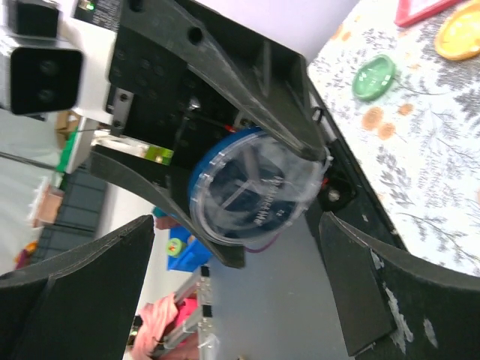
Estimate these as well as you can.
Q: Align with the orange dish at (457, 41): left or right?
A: Right.
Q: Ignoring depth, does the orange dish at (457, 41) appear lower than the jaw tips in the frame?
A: No.
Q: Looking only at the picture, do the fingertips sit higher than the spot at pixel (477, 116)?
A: No.
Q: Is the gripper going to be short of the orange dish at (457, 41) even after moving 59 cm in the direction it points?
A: No.
